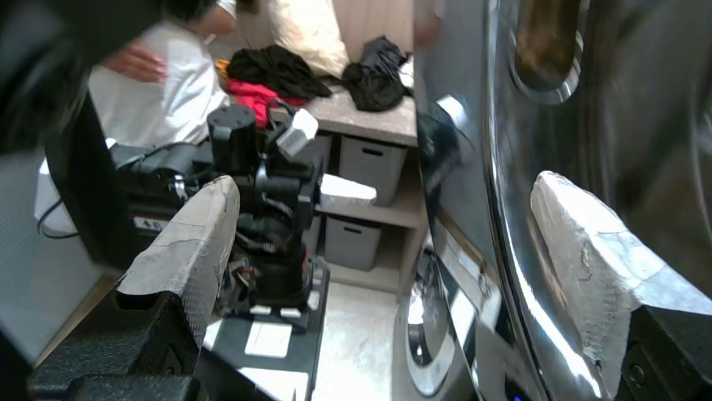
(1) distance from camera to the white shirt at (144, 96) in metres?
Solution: 0.98
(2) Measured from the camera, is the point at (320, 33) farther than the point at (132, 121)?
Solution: yes
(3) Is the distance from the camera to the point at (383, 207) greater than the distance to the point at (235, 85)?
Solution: yes
